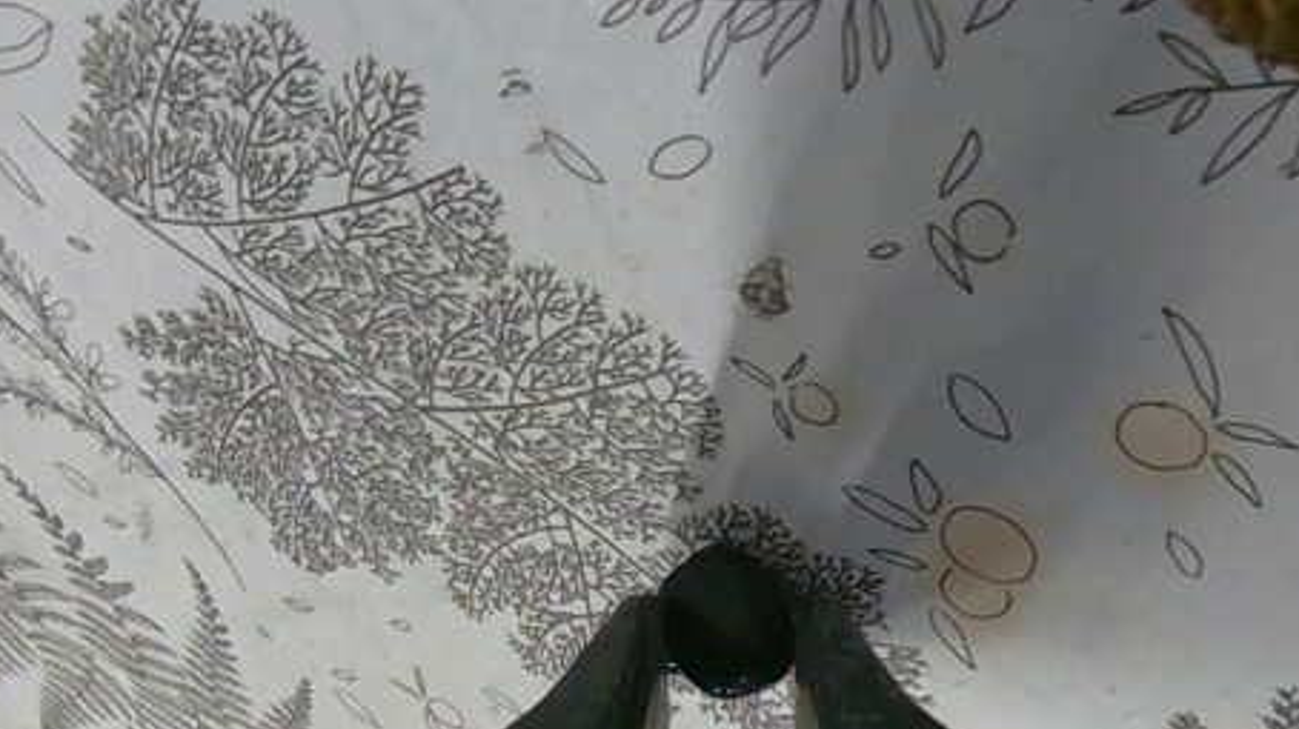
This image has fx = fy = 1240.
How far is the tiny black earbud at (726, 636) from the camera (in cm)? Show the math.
Real span: about 1.9 cm
Endpoints: (726, 547), (726, 698)
Span in the image = 698 - 547 = 151 px
Depth = focal length * real span / span in the image = 1240 * 1.9 / 151 = 15.6 cm
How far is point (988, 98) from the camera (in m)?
0.10
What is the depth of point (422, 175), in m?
0.14
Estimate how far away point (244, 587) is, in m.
0.20
